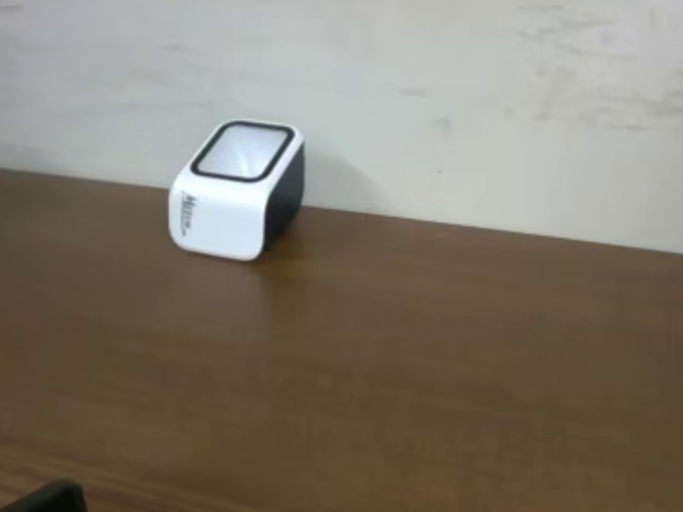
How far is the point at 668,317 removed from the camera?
0.477 metres

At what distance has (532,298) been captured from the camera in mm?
502

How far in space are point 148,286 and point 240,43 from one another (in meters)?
0.262

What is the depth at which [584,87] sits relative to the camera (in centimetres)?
55.1

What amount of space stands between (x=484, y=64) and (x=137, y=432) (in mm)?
424

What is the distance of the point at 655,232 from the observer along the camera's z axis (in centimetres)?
58.7

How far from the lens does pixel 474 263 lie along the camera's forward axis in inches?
21.87

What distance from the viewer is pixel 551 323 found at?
46.6 cm

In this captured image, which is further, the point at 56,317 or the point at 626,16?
the point at 626,16

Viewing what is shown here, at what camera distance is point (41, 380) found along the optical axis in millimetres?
398

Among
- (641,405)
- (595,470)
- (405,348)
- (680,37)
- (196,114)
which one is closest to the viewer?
(595,470)

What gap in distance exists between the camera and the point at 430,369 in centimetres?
41.3

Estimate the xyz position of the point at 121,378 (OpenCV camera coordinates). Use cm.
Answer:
(-13.8, 7.8, 40.1)

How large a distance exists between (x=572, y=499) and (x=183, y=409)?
22.7 centimetres

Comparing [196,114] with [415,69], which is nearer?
[415,69]

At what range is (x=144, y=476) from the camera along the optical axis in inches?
12.85

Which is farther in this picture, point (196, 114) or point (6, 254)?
point (196, 114)

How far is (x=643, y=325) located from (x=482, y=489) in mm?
230

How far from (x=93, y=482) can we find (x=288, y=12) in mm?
445

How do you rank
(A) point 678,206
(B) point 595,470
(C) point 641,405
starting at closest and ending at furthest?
1. (B) point 595,470
2. (C) point 641,405
3. (A) point 678,206

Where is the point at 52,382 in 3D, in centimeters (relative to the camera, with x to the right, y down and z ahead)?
(-17.8, 7.9, 39.6)

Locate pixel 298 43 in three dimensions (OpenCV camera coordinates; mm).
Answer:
(-39, -201, 606)

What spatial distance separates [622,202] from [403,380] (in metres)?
0.322
